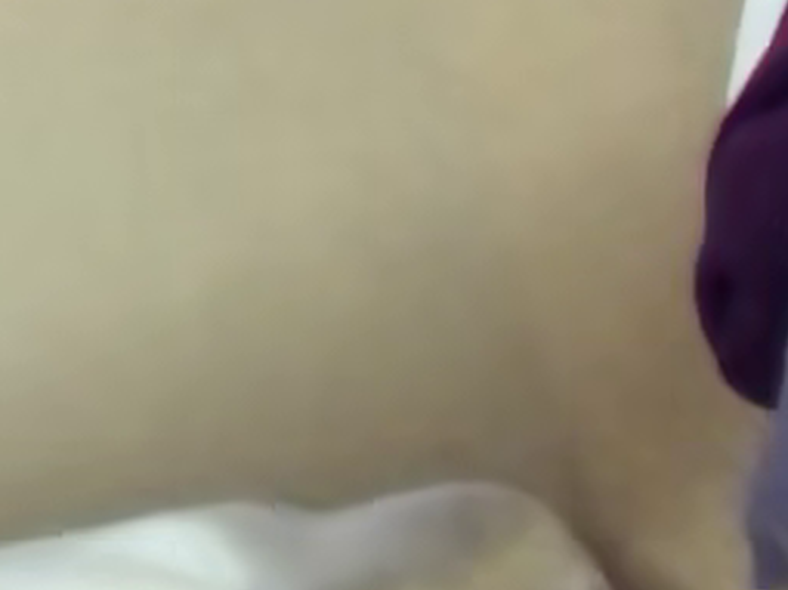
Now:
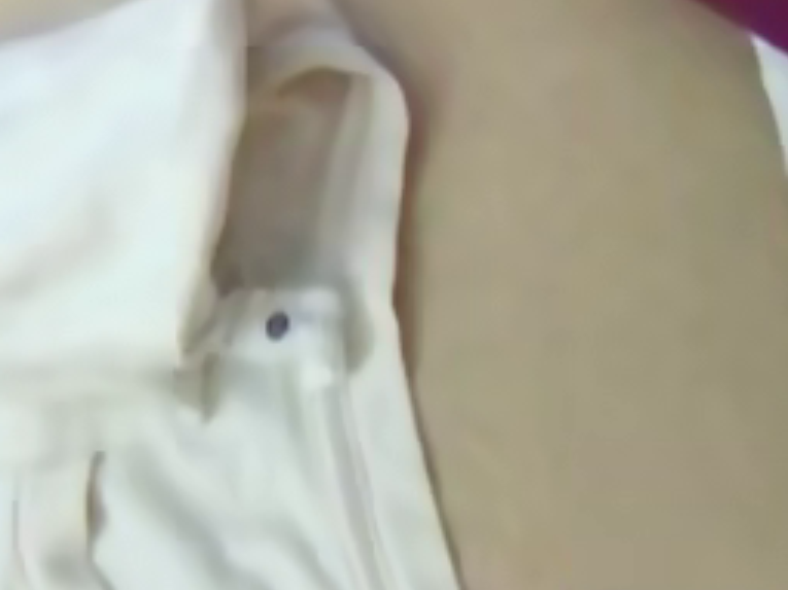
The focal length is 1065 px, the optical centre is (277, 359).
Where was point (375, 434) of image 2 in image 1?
out of view
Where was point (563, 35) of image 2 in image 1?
out of view
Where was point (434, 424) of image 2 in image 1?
out of view
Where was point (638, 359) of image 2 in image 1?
out of view
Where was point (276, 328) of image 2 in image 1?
out of view
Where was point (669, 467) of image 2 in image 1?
out of view
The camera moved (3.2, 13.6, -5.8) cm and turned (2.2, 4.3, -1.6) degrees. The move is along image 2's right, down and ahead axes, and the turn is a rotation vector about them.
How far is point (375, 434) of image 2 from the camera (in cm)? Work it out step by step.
In image 1: out of view, so can't triangulate
Depth by eye: about 23.6 cm
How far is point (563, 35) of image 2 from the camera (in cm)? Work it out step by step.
In image 1: out of view, so can't triangulate
Depth by eye: about 24.4 cm
